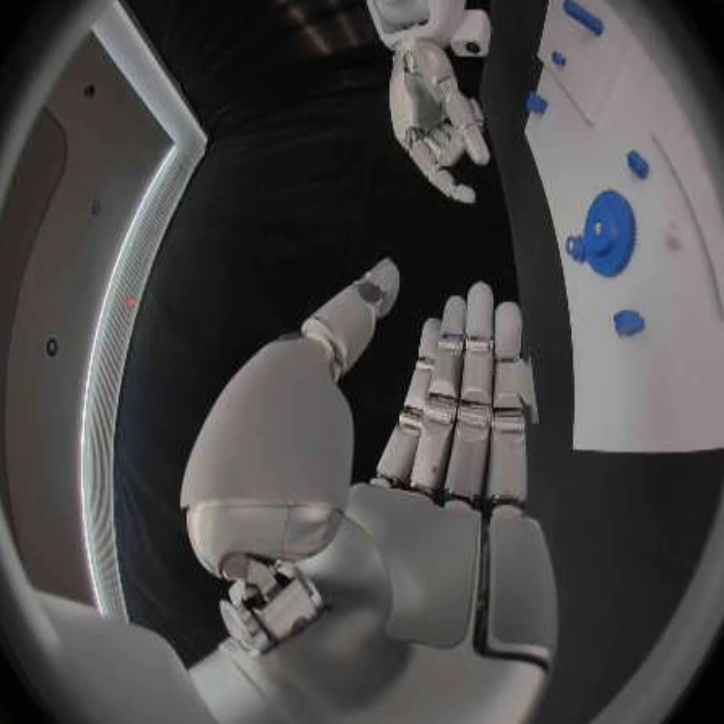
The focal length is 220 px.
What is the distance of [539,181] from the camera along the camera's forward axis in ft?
0.690

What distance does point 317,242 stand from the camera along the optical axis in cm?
66.4

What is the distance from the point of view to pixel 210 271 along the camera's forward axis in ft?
2.275

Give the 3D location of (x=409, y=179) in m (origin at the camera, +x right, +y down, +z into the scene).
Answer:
(0.168, -0.518, 0.671)

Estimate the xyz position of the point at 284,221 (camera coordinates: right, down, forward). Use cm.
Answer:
(-27.8, -40.4, 70.8)

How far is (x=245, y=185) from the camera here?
80.1 centimetres

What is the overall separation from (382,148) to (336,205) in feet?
1.026

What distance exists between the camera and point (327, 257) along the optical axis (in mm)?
644

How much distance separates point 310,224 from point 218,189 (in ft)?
2.098

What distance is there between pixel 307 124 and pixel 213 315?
3.023 ft

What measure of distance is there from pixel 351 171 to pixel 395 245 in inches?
14.09

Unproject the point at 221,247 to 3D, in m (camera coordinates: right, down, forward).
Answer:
(-0.549, -0.356, 0.718)

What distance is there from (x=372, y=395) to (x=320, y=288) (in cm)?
28.9

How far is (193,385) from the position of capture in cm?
59.6

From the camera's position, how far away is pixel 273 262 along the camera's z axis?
2.195ft

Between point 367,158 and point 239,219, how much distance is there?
55.0 cm

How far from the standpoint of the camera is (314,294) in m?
0.623

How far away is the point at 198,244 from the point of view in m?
0.741
